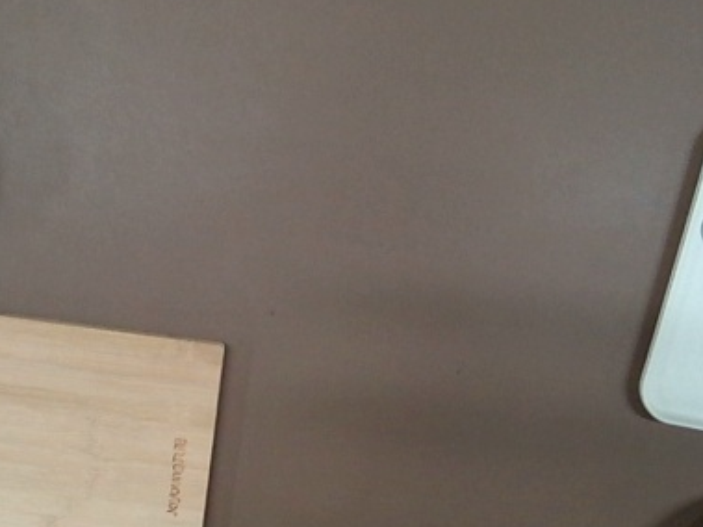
- the surface at (255, 344) ↔ the surface at (453, 166) distance (centimetres): 22
- estimated depth of the surface at (301, 472) (centimetres): 61
- depth reading for the surface at (60, 286) (centimetres): 58
